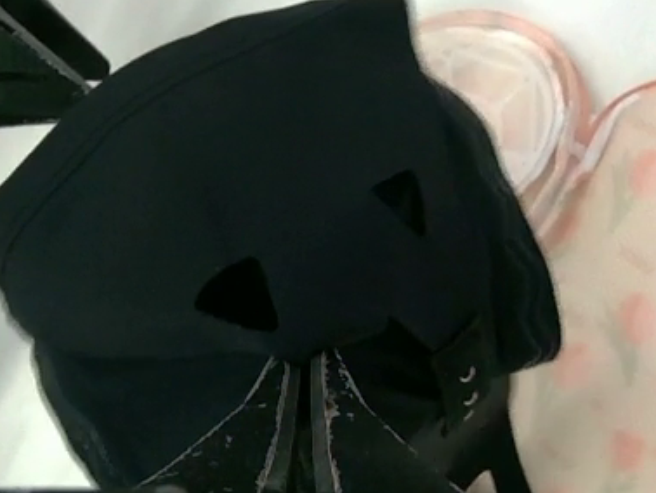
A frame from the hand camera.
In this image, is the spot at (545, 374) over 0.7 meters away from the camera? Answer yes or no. No.
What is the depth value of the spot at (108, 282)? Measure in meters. 0.166
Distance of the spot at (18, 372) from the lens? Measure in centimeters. 56.1
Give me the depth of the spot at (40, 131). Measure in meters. 0.641
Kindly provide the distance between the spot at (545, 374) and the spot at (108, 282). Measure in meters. 0.293
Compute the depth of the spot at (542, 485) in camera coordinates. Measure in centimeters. 37.2
